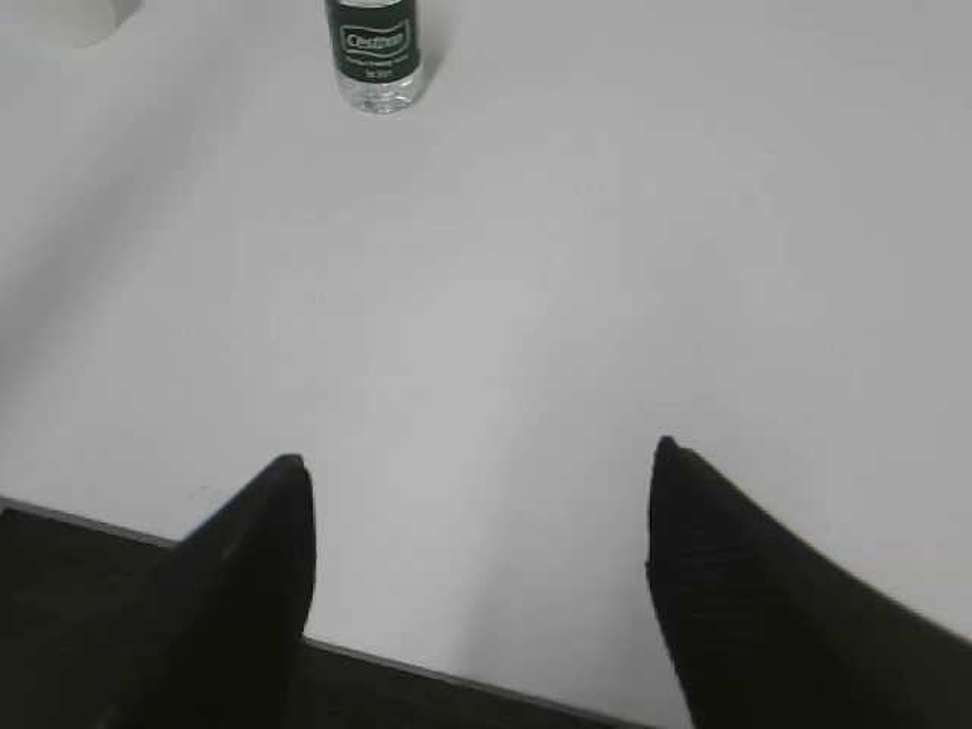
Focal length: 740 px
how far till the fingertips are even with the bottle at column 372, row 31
36.5 cm
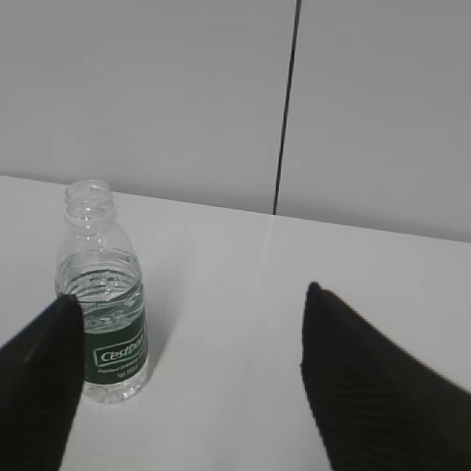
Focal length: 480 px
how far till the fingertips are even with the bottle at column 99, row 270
18.0 cm
